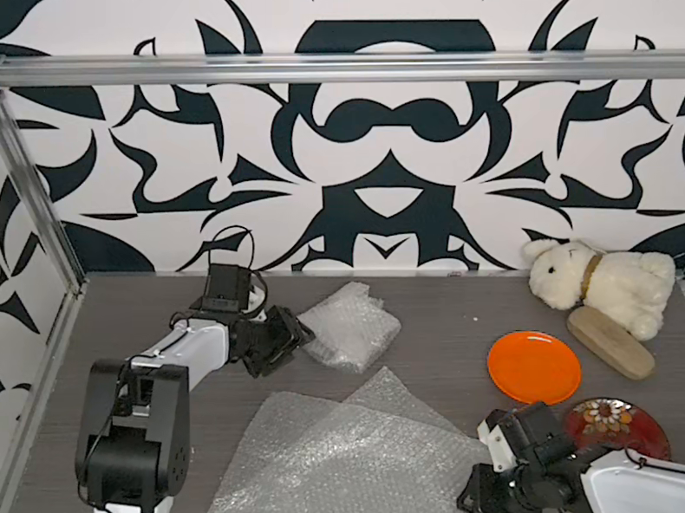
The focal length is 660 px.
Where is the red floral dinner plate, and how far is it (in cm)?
(598, 420), 103.0 cm
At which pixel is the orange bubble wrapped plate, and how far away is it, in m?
(535, 367), 1.088 m
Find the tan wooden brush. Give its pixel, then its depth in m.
(613, 344), 1.092 m
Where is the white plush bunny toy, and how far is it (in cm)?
(630, 288), 109.3 cm
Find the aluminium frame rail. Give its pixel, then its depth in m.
(517, 59), 0.963 m
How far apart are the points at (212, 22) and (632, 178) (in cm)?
72.4
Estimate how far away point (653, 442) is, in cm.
99.8
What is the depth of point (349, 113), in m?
1.027
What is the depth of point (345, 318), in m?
1.117
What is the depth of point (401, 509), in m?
0.933
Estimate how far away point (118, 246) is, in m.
1.218
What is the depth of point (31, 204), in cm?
110.3
